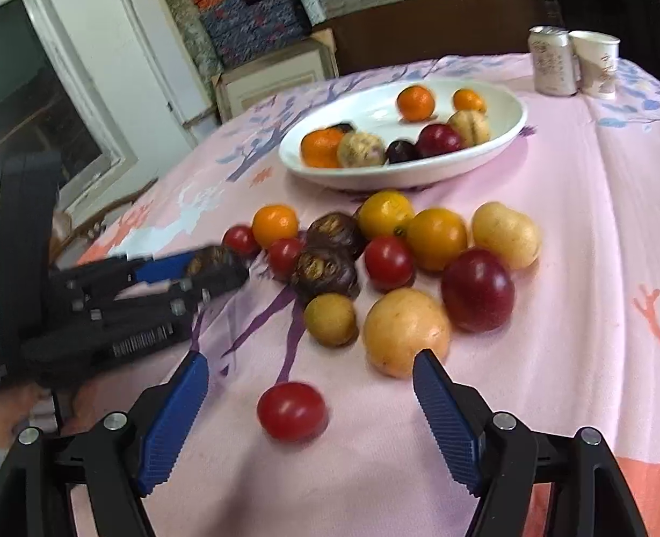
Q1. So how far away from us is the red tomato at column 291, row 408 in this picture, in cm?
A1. 13.7

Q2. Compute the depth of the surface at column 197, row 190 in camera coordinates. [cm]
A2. 42.1

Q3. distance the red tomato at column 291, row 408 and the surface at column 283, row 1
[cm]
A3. 154.7

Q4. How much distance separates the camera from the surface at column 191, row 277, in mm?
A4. 178

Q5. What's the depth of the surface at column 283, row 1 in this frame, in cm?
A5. 108.0

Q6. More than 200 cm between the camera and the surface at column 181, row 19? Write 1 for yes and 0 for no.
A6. 0

